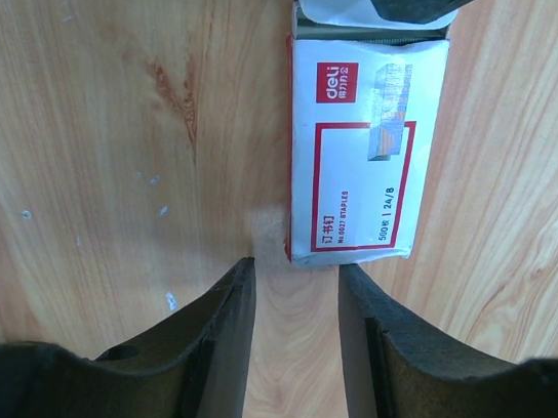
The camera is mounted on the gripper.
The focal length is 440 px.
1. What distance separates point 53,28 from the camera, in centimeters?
roughly 10.9 cm
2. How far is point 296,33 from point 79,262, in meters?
roughly 0.101 m
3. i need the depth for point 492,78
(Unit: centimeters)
roughly 12.2 cm
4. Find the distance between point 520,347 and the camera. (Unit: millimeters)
roughly 187 mm
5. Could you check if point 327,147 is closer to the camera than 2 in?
no
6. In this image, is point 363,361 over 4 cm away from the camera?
yes
